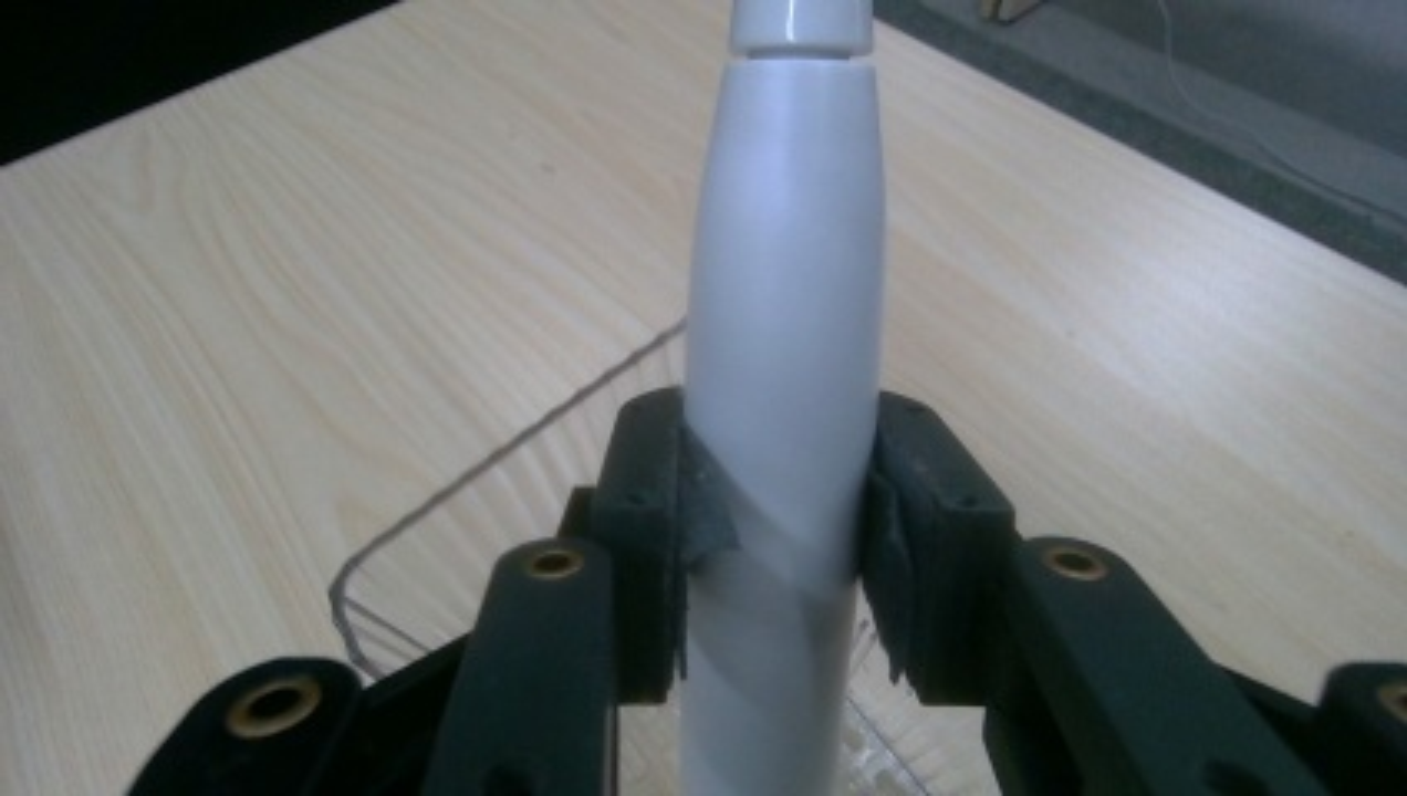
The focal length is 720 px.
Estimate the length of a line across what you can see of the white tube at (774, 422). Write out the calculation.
True span ≈ 2.3 cm
Endpoints: (688, 419), (873, 427)
Span in pixels = √((873 - 688)² + (427 - 419)²) = 185 px
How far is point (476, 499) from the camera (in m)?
0.24
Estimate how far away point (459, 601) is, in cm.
22.3
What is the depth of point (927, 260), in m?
0.29
